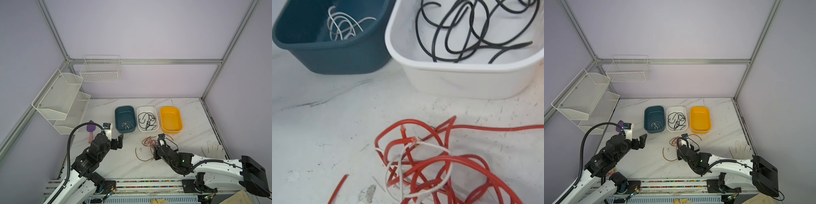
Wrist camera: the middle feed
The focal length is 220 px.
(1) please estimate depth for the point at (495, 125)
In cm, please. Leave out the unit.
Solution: 22.4
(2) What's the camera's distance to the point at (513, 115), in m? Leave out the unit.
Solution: 0.224
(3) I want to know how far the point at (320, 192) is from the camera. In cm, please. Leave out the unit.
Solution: 23.4
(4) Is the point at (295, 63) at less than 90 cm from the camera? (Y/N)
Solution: Y
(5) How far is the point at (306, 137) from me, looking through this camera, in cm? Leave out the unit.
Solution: 28.0
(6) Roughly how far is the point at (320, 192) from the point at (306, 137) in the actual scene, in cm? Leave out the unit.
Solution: 7.5
